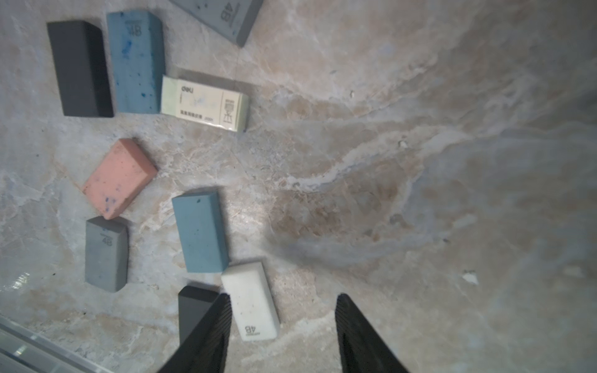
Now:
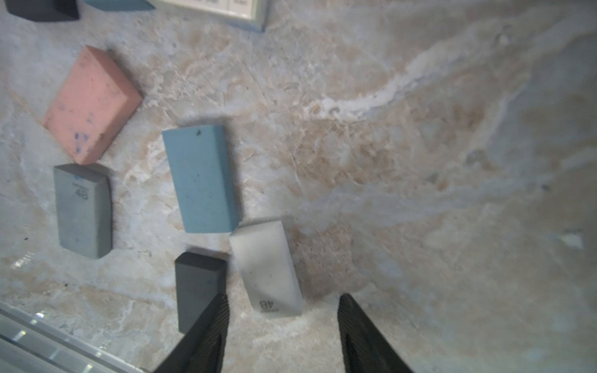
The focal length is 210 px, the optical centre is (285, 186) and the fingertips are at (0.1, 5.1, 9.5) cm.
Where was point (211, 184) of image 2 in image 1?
[207, 237]
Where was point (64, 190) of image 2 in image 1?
[93, 238]
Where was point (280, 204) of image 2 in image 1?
[260, 249]
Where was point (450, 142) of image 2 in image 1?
[377, 208]
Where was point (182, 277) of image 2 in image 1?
[184, 306]
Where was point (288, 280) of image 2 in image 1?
[267, 309]
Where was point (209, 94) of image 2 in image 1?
[207, 170]
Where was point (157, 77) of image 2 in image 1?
[168, 157]
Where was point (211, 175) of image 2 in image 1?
[207, 230]
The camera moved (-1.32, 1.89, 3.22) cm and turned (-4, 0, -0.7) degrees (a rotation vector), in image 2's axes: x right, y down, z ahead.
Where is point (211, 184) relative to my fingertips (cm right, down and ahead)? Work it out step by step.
In image 1: (207, 237)
Lens distortion: small, but non-square pixels can throw off triangulation
Depth ≈ 9.0 cm
Right of the camera = (x - centre x) · depth / focal length = (211 - 285) · 9.0 / 210 = -3.2 cm
Down from the camera = (y - centre y) · depth / focal length = (184 - 186) · 9.0 / 210 = -0.1 cm
From the fingertips = (right, down, depth) - fingertips = (-3.2, -0.1, 9.0) - (0.1, 5.1, 9.5) = (-3.3, -5.2, -0.5) cm
If I closed now, would that point be between the fingertips? no
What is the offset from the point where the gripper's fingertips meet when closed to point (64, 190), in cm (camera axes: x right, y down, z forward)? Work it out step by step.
In image 1: (93, 238)
Lens distortion: small
Corrected for the turn = (93, 238) rotated by (4, 0, 0.7) degrees = (95, 220)
Shift in x = 95 - 64 = 31 px
Pixels from centre = 95 - 285 = -190 px
Depth = (focal length · move right - pixels from centre · move ahead) / shift = (210 · (-1.32) - (-190) · 3.22) / 31 = (-277.2 - (-611.8)) / 31 = 334.6 / 31 = 10.8 cm
Right of the camera = (x - centre x) · depth / focal length = (64 - 285) · 10.8 / 210 = -11.4 cm
Down from the camera = (y - centre y) · depth / focal length = (190 - 186) · 10.8 / 210 = 0.2 cm
From the fingertips = (right, down, depth) - fingertips = (-11.4, 0.2, 10.8) - (0.1, 5.1, 9.5) = (-11.5, -4.9, 1.3) cm
If I closed now, would that point be between the fingertips? no
